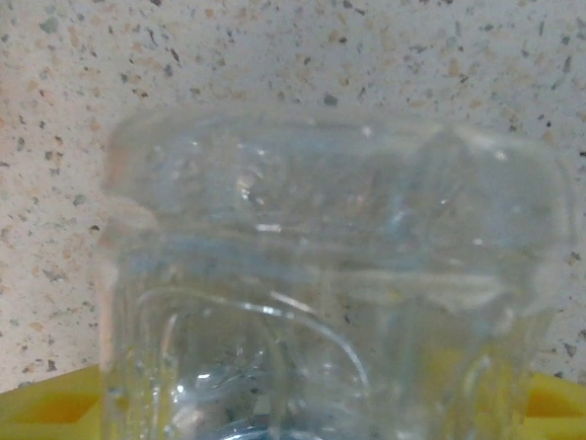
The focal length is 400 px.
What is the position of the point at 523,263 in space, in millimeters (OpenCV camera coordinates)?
(60, 11, 103)

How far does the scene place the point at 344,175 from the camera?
0.10 m

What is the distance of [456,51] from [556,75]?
0.02 meters

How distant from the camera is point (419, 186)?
0.10 metres

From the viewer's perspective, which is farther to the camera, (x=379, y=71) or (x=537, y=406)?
(x=379, y=71)

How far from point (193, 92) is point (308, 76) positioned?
28 millimetres

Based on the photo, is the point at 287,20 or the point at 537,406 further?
the point at 287,20

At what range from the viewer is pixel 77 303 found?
102mm

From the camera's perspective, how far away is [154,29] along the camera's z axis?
0.09 metres

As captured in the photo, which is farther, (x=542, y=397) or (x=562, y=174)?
(x=562, y=174)

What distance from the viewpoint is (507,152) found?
3.90 inches

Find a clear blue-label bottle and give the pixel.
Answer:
[335, 278]

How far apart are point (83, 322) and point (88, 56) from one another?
68 millimetres

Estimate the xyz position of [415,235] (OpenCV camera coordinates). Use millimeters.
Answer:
(31, 4, 103)

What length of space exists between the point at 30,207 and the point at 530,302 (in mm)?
133

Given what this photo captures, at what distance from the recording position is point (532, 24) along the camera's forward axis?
0.293ft

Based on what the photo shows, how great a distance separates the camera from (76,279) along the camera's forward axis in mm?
102

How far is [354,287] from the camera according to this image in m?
0.10
